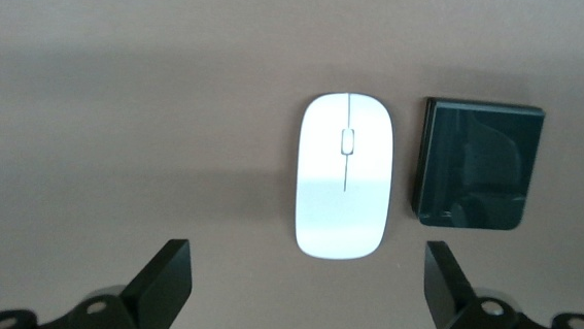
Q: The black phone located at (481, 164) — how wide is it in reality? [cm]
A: It's about 7.5 centimetres across.
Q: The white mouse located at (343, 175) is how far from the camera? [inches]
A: Looks like 9.3 inches.
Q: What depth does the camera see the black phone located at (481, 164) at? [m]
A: Around 0.251 metres.
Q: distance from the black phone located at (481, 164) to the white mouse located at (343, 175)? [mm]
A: Somewhere around 89 millimetres.
